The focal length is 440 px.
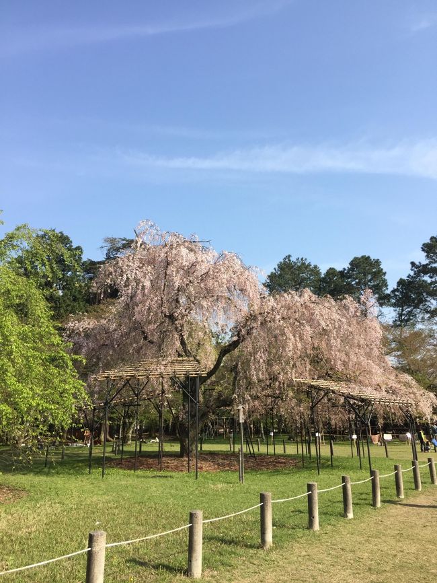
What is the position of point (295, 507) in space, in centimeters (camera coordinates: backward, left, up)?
(-1033, -181, -507)

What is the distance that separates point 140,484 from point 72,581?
9260 millimetres

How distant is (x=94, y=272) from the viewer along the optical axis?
42.9 m

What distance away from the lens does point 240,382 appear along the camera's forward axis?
70.2 feet

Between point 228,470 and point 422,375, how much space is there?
2179cm

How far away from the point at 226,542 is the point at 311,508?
1.85m

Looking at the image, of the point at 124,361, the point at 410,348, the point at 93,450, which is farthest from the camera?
the point at 410,348

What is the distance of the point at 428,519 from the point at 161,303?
43.4 ft

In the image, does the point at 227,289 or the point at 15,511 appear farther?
the point at 227,289

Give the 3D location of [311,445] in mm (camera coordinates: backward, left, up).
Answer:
(-35156, -7459, -12306)

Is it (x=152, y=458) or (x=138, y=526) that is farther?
(x=152, y=458)

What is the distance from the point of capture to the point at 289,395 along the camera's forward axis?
74.0 ft

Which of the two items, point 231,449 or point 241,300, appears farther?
point 231,449

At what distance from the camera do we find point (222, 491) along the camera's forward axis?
13078 mm

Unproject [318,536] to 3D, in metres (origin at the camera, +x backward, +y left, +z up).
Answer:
(-7.94, -1.81, -4.42)

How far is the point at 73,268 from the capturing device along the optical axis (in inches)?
577

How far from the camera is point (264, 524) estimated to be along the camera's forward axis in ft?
23.9

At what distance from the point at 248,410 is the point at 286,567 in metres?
16.6

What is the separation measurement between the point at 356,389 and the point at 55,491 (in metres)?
12.1

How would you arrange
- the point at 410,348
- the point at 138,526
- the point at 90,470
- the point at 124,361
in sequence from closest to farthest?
1. the point at 138,526
2. the point at 90,470
3. the point at 124,361
4. the point at 410,348

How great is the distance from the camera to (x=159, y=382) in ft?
69.3

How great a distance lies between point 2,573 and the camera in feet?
14.1

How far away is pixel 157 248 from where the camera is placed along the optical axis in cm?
2028
